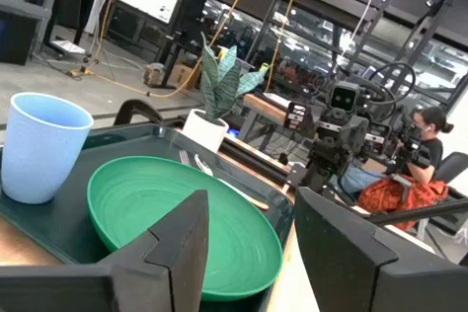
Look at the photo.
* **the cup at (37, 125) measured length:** 11.8 centimeters
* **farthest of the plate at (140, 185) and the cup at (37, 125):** the plate
